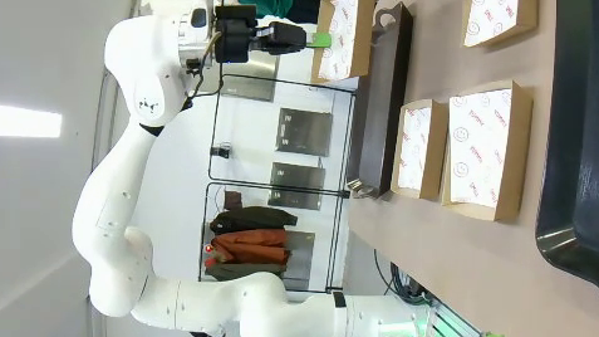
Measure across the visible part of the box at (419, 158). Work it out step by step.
True span ≈ 14.6 cm
Edges: (414, 196), (427, 100)
Span in the image = sqrt((427 - 414)^2 + (196 - 100)^2) = 97 px
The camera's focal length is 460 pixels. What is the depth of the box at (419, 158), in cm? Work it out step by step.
Depth = focal length * true span / span in the image = 460 * 14.6 / 97 = 69.2 cm
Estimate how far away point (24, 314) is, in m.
2.51
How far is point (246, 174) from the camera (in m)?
4.30
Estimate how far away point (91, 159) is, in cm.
360.7
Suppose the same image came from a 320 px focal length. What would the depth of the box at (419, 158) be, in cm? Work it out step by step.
Depth = focal length * true span / span in the image = 320 * 14.6 / 97 = 48.2 cm
